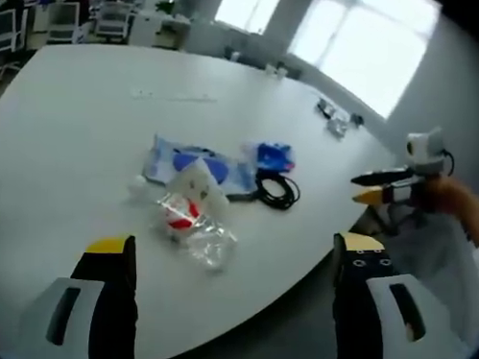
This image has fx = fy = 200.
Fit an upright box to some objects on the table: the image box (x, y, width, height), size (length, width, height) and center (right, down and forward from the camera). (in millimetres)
clear plastic bag: [157, 193, 79, 78], [118, 55, 57], [-60, 77, 273] mm

